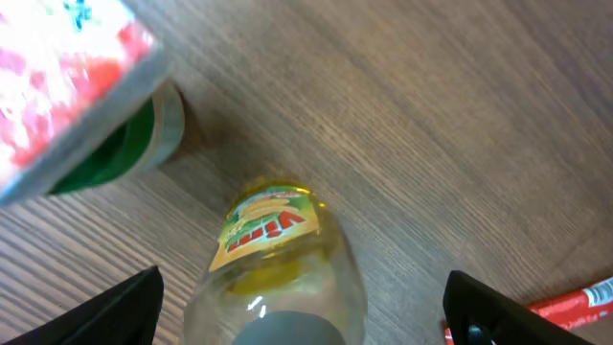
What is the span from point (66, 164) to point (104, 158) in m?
0.012

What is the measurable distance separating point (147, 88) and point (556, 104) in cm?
27.0

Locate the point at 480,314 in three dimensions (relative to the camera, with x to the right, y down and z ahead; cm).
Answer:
(4.4, 3.6, 7.6)

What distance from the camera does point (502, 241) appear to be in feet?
0.777

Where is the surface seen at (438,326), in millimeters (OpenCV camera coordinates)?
(105, 120, 240)

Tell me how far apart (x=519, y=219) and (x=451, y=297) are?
0.190m

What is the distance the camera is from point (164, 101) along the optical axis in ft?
0.496

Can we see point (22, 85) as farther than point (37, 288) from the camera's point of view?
No

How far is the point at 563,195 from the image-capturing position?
23.9cm

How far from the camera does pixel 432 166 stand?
0.221 meters

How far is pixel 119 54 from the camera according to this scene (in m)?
0.088

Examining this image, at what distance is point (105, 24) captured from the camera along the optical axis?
0.085 meters

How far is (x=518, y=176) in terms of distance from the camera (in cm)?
23.2

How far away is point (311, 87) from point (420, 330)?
0.200 metres

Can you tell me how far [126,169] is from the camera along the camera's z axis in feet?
0.436

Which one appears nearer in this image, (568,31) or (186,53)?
(186,53)

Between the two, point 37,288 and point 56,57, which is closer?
point 56,57
